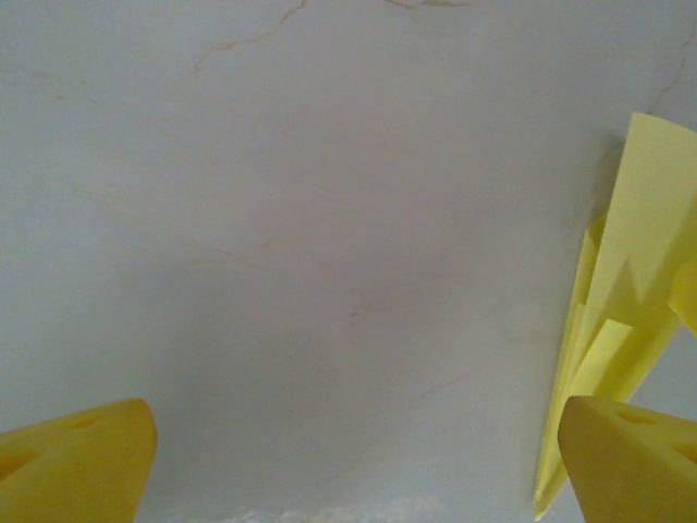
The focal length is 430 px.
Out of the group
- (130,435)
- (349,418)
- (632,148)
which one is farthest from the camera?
(632,148)

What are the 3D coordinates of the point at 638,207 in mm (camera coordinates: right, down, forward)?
(146, -27, 213)

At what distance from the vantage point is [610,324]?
192 mm

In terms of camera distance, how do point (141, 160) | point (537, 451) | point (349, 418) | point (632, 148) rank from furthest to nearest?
point (632, 148), point (537, 451), point (349, 418), point (141, 160)

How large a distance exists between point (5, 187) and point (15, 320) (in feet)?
0.129

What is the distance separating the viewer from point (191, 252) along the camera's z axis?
0.143 metres

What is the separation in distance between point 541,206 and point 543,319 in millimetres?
53

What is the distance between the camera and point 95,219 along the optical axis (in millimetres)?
133

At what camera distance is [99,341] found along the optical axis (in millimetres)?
132

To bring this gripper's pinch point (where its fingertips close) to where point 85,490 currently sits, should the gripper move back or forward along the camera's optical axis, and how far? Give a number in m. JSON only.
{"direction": "back", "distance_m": 0.022}

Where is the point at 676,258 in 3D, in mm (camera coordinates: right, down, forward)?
(159, -1, 206)

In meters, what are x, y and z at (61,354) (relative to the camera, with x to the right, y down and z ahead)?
(-0.087, 0.028, 0.128)

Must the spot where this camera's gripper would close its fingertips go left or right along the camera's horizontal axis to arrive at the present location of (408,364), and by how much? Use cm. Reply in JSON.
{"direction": "right", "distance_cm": 2.2}

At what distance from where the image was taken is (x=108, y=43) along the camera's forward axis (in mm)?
137

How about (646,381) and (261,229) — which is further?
(646,381)

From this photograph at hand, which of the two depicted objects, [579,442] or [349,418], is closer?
[579,442]

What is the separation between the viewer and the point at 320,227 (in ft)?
0.526

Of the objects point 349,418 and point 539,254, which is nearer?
point 349,418

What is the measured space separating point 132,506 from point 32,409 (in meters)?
0.064

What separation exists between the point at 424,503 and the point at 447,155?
0.471 feet

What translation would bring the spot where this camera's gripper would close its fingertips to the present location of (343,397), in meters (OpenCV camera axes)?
(-0.004, 0.016, 0.067)

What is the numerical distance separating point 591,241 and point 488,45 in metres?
0.106

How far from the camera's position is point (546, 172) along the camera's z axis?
0.665ft

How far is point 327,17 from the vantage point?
166mm

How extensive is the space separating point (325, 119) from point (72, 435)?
12.9 cm

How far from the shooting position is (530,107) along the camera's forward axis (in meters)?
0.201

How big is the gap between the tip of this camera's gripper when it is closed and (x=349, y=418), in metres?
0.071
